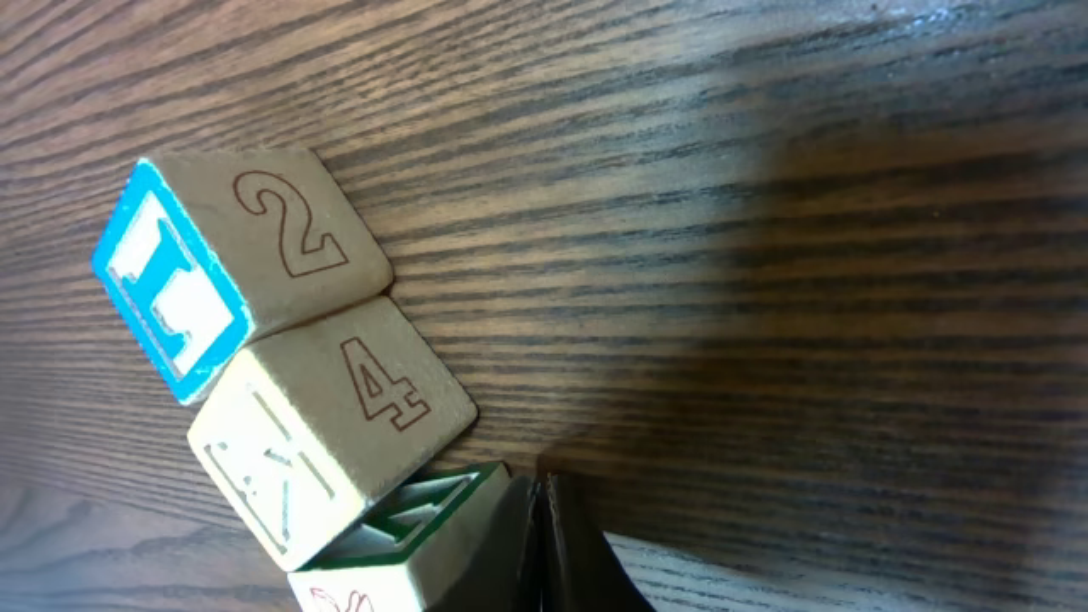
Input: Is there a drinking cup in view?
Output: No, there isn't one.
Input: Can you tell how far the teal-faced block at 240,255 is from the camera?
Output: Approximately 3.1 inches
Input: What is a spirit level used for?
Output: It is used to check whether a surface is level or upright.
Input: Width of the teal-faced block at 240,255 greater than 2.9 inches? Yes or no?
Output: No
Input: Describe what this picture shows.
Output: Three wooden toy blocks with carved or printed markings sit together on a dark wood-grain surface, with dark gripper tips at the bottom edge.
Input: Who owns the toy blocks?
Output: The photo can't tell me that.
